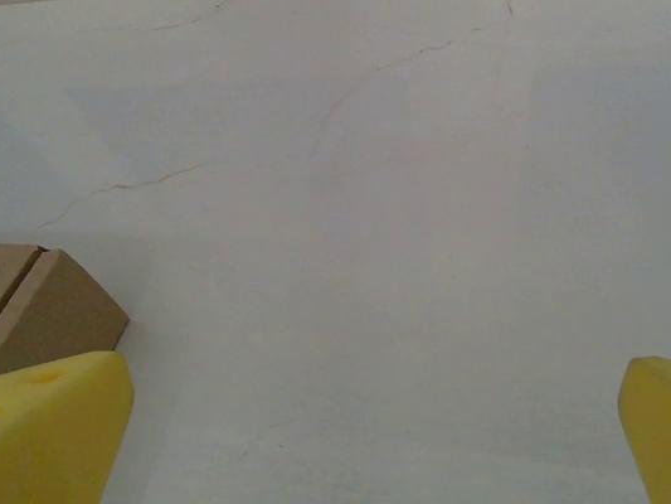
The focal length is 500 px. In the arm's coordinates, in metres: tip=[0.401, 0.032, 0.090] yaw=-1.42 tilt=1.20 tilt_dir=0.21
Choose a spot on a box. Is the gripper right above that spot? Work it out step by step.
Box: pixel (38, 309)
Going straight down, the gripper lands at: (412, 477)
Gap right in the image ≈ -0.120 m
Gap up in the image ≈ 0.044 m
Image right, in the arm's axes = (cos(yaw), sin(yaw)) = (cos(-1.42), sin(-1.42)) = (0.150, -0.989)
Image up, in the arm's axes = (-sin(yaw), cos(yaw)) = (0.989, 0.150)
Move = gap right · image right + gap up · image up = -0.120 · (0.150, -0.989) + 0.044 · (0.989, 0.150) = (0.026, 0.125) m
New position = tip + move = (0.401, 0.032) + (0.026, 0.125) = (0.427, 0.157) m
Distance to move = √(0.026² + 0.125²) = 0.128 m
Lined up (within 0.02 m)? 0.128 ≥ 0.02, so no
